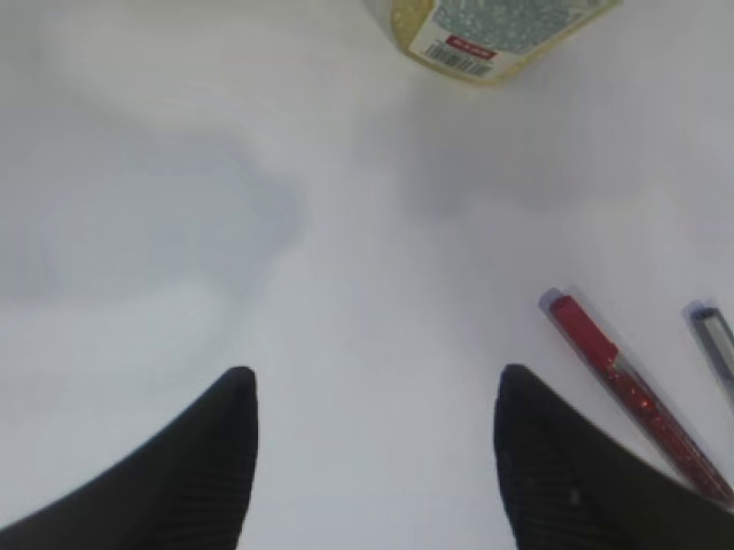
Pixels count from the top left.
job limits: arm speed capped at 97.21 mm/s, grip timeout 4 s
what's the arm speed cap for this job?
The arm speed is capped at 97.21 mm/s.
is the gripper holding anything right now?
no, nothing held
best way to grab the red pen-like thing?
pinch across its narrow middle
What's the distance to the red glue pen @ (630, 394) from the camera position? (Unit: centimeters) Format: JSON
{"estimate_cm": 24.7}
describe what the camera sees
A pale surface with a red pen-like tube and a grey one at the right, part of a gold glittery item with a barcode label at the top, and two dark gripper fingers at the bottom.
